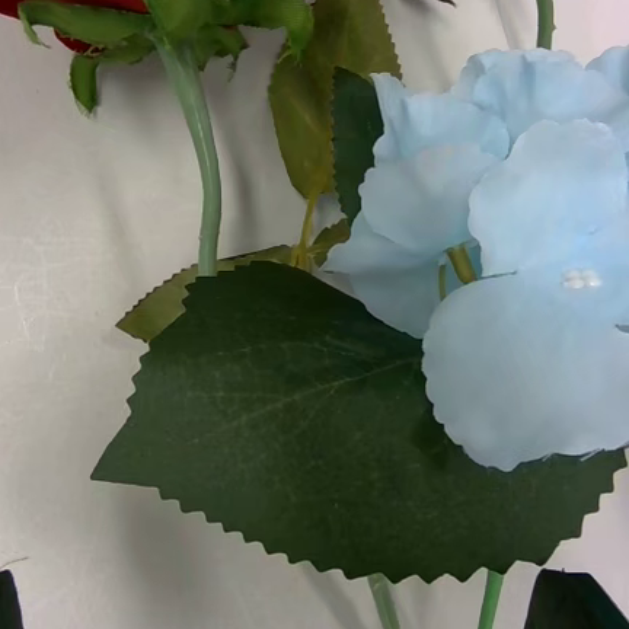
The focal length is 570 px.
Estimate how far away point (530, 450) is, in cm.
9.4
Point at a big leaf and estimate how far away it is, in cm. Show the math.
Location: (354, 424)
Opposite edges: (145, 354), (577, 536)
Apparent size = √((577 − 145)² + (536 − 354)²) = 469 px
Real size ≈ 8.5 cm
Depth = focal length × real size / apparent size = 570 × 8.5 / 469 = 10.3 cm
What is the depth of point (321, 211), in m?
0.181
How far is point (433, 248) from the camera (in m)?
0.113
